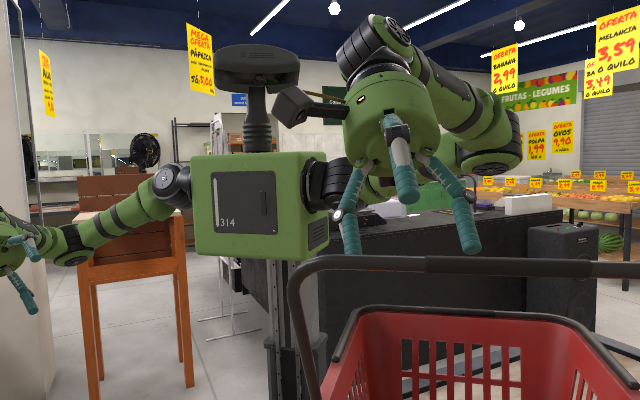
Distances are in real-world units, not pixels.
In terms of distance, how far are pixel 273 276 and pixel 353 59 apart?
0.753 metres

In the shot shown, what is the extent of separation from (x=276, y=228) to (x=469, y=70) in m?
9.053

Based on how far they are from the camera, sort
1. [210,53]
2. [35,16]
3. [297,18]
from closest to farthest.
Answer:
[210,53]
[35,16]
[297,18]

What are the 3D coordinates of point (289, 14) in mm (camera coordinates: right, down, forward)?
(-479, -2914, 6411)

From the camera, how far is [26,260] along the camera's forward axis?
231.4 centimetres

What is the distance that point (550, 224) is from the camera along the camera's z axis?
9.961ft

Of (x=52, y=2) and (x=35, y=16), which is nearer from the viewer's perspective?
(x=52, y=2)

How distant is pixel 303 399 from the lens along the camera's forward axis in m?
1.081

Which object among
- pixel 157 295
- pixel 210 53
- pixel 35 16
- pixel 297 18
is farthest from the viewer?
pixel 297 18

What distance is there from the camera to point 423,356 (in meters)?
2.660

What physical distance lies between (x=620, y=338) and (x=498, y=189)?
2.599 metres

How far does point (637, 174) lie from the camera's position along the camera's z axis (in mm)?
6654

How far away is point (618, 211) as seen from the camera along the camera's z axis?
152.93 inches

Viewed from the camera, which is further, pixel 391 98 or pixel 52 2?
pixel 52 2

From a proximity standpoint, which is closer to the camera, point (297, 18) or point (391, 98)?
point (391, 98)

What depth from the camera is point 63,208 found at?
5.425 m

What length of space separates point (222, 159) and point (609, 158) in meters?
8.087

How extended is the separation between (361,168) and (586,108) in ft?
28.238

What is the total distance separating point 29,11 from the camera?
211.07 inches

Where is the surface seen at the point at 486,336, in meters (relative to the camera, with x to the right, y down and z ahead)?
(0.230, 0.189, 0.564)

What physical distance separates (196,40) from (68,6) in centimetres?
296.8

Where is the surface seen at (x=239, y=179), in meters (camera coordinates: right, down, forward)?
(-0.170, -0.043, 0.862)

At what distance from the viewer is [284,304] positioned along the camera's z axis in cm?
107.3
